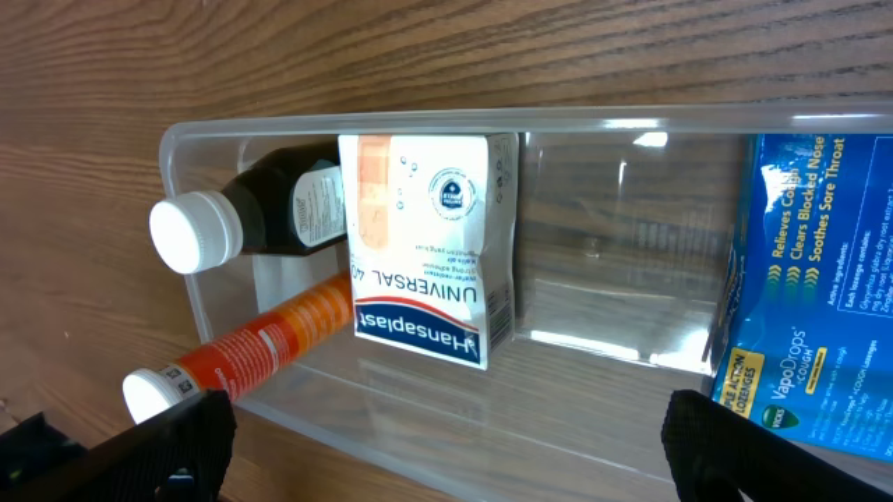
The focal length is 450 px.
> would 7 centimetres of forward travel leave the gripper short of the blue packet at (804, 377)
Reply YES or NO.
NO
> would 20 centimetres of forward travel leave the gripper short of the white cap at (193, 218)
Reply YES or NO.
NO
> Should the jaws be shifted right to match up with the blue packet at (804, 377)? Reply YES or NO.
YES
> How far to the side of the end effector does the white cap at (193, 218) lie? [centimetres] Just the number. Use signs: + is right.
-9.2
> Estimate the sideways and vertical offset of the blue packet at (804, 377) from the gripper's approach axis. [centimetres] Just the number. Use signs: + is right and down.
12.4, 3.3
